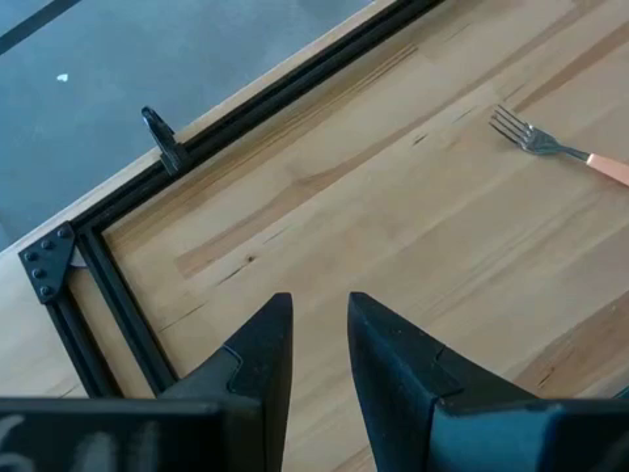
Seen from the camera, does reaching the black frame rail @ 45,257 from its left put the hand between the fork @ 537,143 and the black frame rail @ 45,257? no
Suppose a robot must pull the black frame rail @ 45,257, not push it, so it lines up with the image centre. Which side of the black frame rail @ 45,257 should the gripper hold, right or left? right
